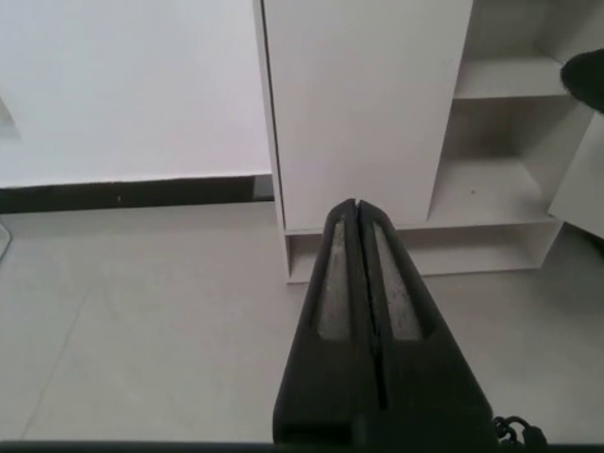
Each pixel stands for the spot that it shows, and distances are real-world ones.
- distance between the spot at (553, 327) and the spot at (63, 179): 93.4 centimetres
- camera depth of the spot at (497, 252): 72.9 centimetres
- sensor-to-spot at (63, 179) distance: 83.7 centimetres
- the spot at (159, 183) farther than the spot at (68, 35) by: 16.9 centimetres
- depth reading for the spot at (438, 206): 65.7 centimetres
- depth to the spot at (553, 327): 64.0 centimetres
